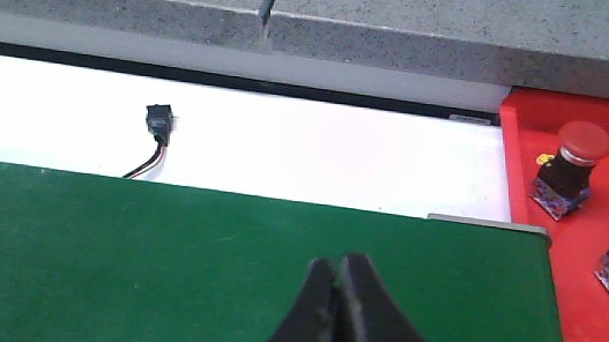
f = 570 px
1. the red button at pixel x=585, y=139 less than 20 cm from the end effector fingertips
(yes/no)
no
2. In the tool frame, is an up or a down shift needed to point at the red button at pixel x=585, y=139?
down
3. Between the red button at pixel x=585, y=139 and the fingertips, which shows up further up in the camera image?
the red button at pixel x=585, y=139
